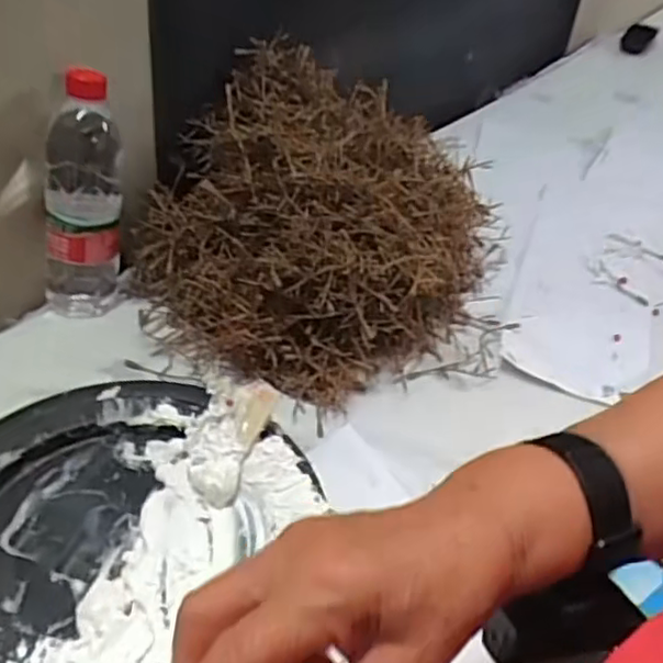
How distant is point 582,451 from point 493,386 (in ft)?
1.163

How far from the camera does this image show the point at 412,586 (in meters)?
0.251

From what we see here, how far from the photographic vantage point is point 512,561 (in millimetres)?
275

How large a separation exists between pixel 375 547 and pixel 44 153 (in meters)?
0.467

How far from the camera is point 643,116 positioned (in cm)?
117.8

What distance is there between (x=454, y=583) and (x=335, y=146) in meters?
0.508

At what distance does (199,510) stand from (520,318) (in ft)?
1.295

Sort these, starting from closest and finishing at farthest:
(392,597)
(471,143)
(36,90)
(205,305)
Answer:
(392,597) < (36,90) < (205,305) < (471,143)

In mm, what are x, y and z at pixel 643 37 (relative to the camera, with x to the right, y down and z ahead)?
(674, -634, 1523)

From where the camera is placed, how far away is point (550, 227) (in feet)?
2.863

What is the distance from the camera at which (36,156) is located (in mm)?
584

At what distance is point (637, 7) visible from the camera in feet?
5.379

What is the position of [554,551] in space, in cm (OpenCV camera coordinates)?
(8.9, 8.8, 28.1)

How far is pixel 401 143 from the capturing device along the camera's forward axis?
2.401 ft

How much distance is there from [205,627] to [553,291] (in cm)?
61.5

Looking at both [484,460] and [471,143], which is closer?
[484,460]

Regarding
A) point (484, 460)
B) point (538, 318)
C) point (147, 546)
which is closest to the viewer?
point (484, 460)

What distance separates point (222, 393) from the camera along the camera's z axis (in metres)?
0.511

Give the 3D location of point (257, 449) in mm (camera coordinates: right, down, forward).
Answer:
(-53, 84, 503)

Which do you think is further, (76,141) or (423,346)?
(423,346)

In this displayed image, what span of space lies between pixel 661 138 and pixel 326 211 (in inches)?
28.90

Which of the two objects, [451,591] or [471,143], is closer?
[451,591]

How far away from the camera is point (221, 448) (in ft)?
1.640
